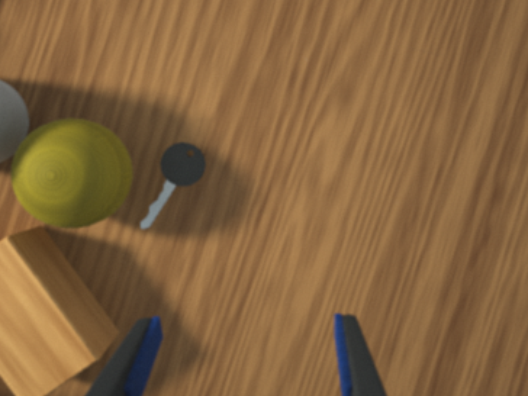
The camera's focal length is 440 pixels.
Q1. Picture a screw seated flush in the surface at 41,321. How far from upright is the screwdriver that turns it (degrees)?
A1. ~0°

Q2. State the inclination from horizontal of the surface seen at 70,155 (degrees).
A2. ~25°

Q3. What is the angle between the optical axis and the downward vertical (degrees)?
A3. ~5°

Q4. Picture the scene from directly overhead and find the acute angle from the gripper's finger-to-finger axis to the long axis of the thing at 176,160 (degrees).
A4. ~71°

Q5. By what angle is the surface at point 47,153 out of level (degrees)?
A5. ~22°

